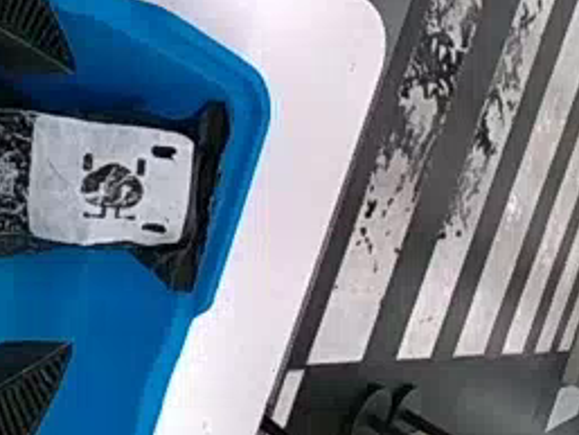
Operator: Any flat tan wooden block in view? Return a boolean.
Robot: false
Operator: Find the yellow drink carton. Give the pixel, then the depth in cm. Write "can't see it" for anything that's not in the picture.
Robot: can't see it
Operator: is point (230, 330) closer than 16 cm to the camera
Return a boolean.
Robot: false
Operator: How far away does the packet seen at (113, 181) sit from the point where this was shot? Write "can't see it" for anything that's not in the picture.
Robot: roughly 19.9 cm
